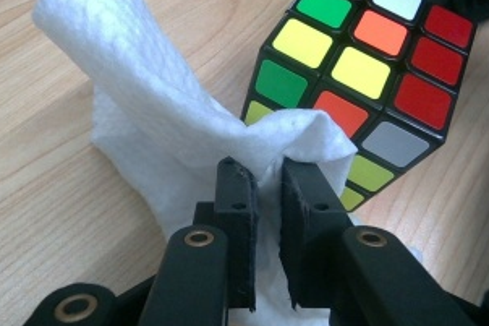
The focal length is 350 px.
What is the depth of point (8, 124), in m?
0.137
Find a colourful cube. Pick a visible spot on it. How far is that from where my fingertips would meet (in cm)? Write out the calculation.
Where the fingertips would meet: pixel (261, 195), depth: about 11.4 cm
Colourful cube: pixel (366, 47), depth: about 10.3 cm
Ahead = object depth - fingertip depth = 10.3 - 11.4 = -1.1 cm
Right of the fingertips: about 3.0 cm
Down from the fingertips: about -4.4 cm
Total distance = sqrt(ahead^2 + right^2 + down^2) = sqrt((-1.1)^2 + 3.0^2 + (-4.4)^2) = 5.4 cm
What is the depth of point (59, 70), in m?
0.151
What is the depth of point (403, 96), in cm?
9.6
